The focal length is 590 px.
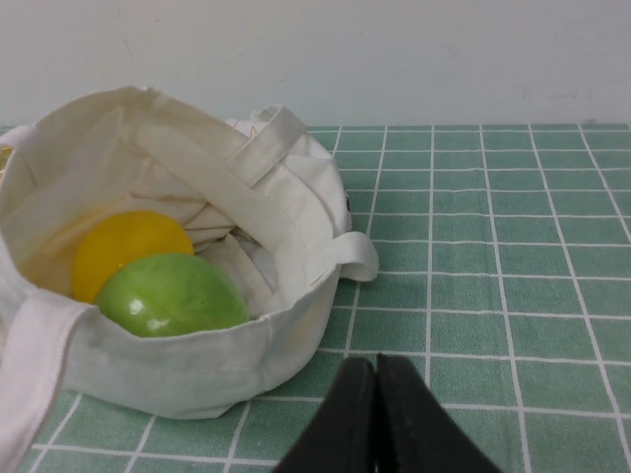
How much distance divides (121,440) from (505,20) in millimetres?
434

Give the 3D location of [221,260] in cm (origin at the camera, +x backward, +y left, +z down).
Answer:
(-39.8, 6.2, 1.6)

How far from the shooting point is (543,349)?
0.323m

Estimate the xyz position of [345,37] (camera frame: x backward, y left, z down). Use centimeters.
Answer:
(-52.4, -2.6, -17.4)

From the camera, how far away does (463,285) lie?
0.366m

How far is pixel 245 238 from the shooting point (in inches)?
16.47

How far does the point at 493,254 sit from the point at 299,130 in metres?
0.153

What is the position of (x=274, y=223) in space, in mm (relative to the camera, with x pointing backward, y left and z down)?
(-391, 27, -9)

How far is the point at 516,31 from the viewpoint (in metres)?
0.507

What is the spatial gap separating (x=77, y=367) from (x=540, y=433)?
212 mm

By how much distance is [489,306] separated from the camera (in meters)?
0.351

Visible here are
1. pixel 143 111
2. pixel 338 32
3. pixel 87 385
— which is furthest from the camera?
pixel 338 32

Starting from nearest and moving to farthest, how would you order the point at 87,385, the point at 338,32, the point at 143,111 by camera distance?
the point at 87,385, the point at 143,111, the point at 338,32

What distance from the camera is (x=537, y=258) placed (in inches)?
15.27

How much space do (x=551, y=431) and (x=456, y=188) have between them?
22.4 centimetres

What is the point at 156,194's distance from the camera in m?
0.377

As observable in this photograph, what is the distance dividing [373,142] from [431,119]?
7.0 centimetres

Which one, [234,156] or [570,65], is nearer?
[234,156]

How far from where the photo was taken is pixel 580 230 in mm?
413

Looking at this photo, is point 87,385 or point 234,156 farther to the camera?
point 234,156

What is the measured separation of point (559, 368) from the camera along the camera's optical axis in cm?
31.1

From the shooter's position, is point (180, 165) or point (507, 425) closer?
point (507, 425)

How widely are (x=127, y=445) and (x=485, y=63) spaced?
1.388 feet
